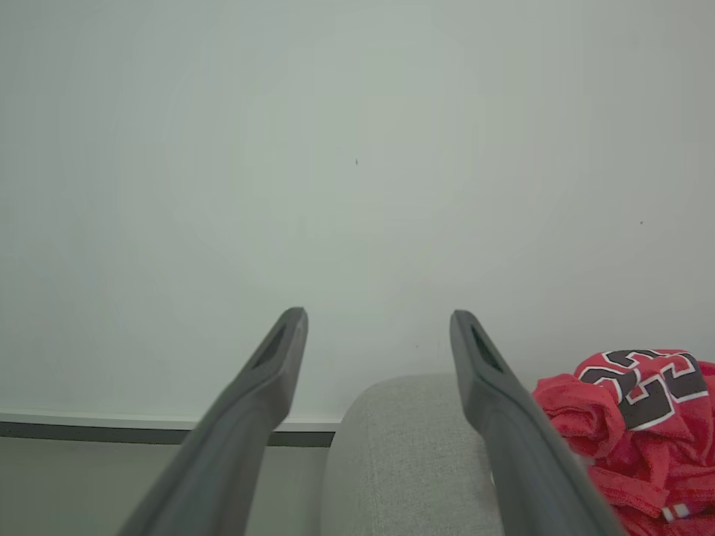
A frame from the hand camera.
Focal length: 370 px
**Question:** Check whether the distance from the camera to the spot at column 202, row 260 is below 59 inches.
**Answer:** yep

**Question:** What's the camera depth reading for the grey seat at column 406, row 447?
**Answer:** approximately 13.7 inches

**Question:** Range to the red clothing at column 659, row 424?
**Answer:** approximately 8.4 inches

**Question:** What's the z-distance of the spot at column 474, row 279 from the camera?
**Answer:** approximately 26.8 inches

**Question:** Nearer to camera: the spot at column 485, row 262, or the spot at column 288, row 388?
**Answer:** the spot at column 288, row 388

